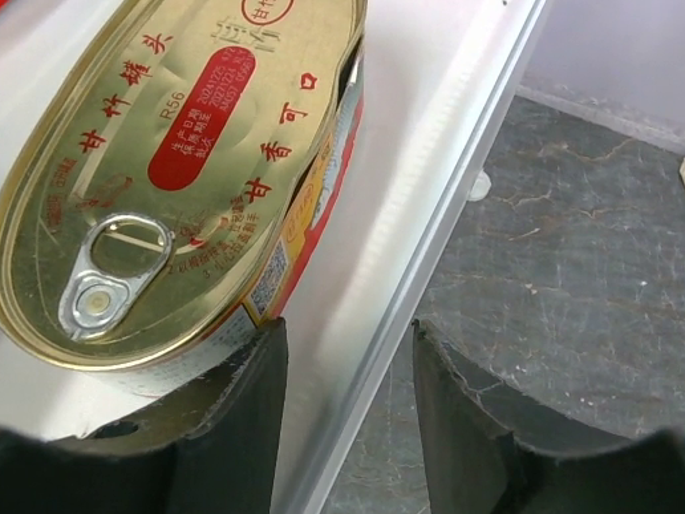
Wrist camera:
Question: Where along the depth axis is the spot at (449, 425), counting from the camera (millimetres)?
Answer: Around 87 mm.

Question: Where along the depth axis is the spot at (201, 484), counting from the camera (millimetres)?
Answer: Around 62 mm.

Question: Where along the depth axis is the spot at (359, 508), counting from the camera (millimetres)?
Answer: Around 410 mm.

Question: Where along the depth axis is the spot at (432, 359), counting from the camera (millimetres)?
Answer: Around 110 mm.

